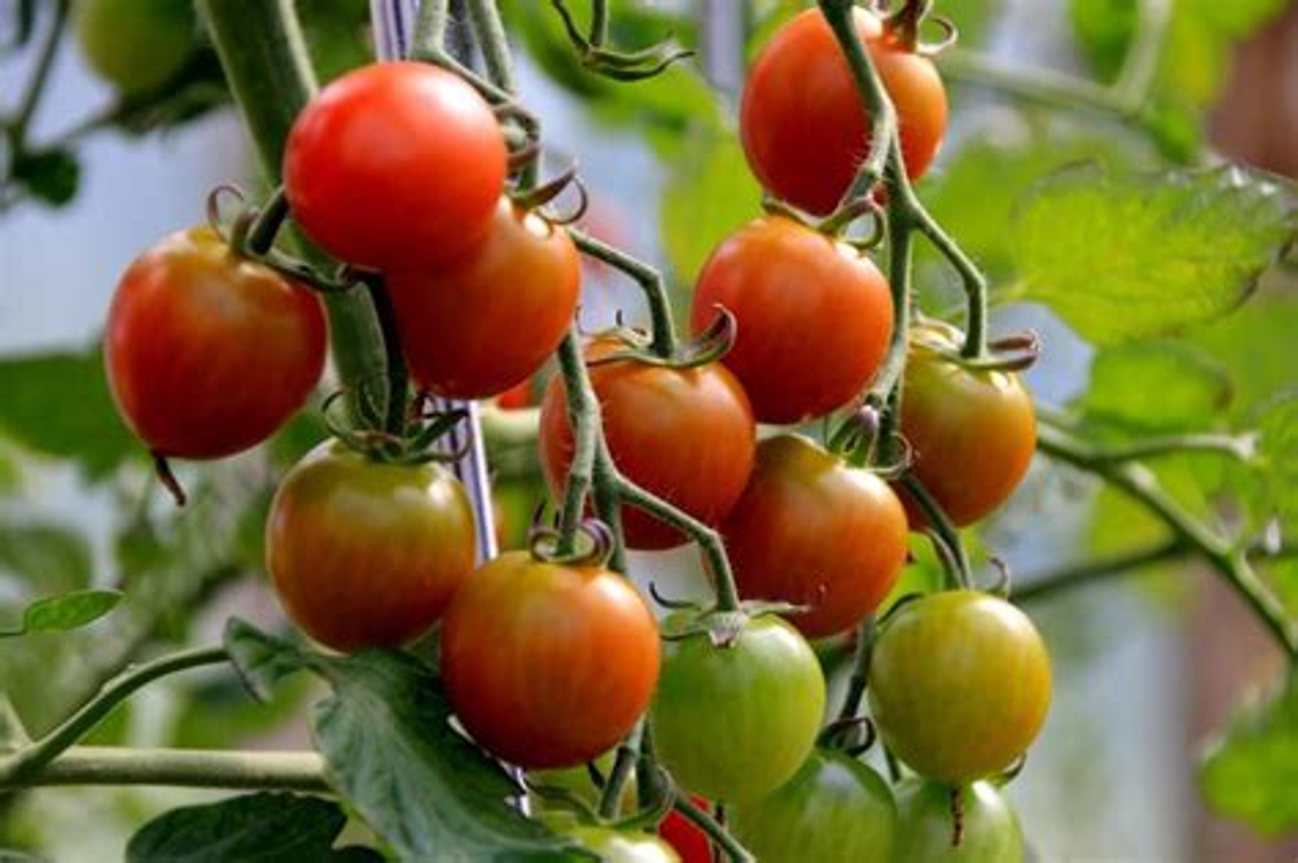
Question: open gripper how much for the green tomato at x=737, y=710, in mm?
Answer: 29

Question: Let me know the depth of the green tomato at x=737, y=710. [mm]
Answer: 619

Question: Tell me how wide the ripe tomato at x=209, y=346 is. [mm]
Answer: 33

